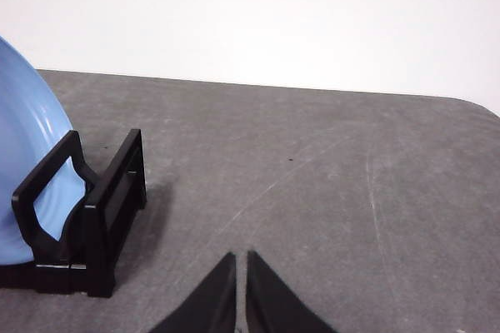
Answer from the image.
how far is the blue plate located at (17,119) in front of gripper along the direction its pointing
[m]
About 0.215 metres.
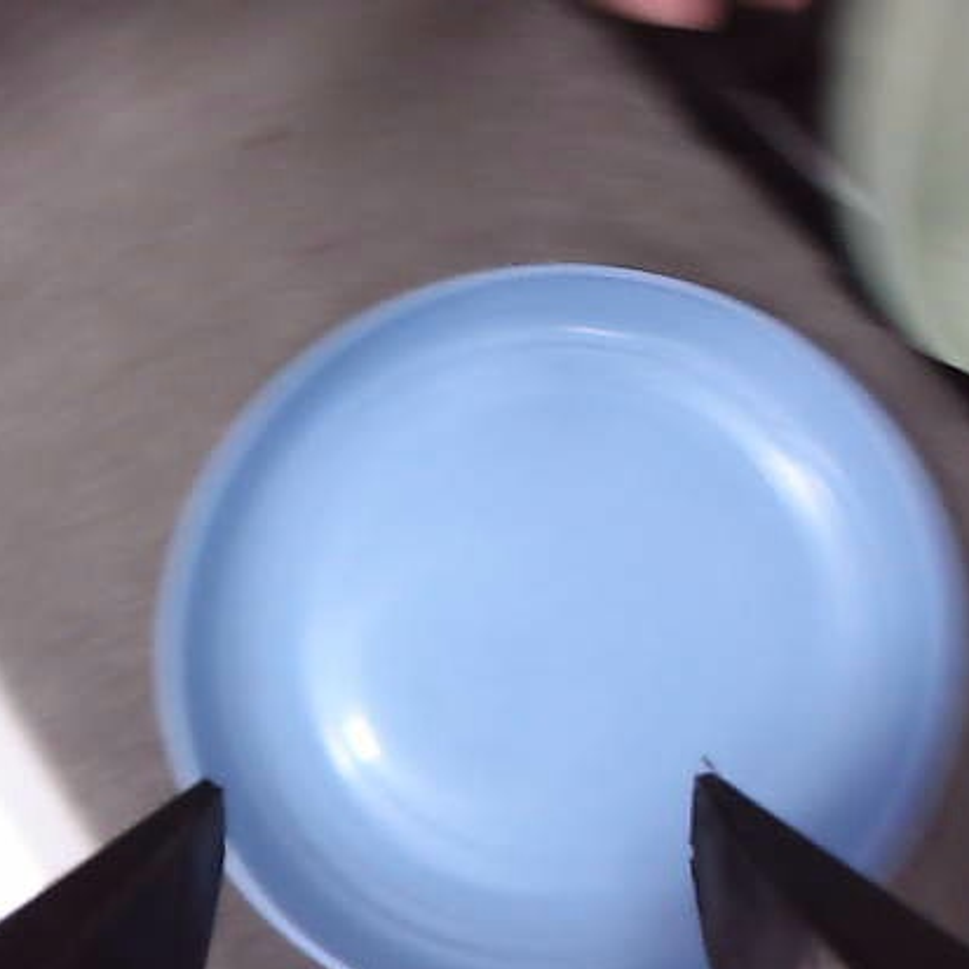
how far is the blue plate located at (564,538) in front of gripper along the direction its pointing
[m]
About 0.171 metres.
